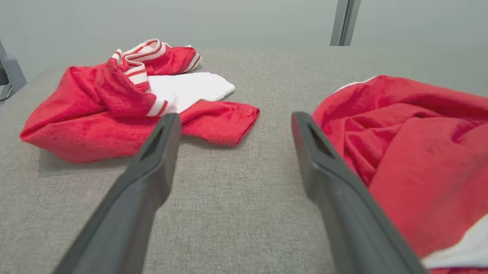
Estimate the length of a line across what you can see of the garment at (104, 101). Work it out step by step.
Actual size: about 20.6 cm
Edges: (34, 110), (233, 87)
Size in pixels = sqrt((233 - 34)^2 + (110 - 87)^2) = 200 px
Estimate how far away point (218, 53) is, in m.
0.482
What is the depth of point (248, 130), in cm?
28.4
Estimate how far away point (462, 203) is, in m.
0.181
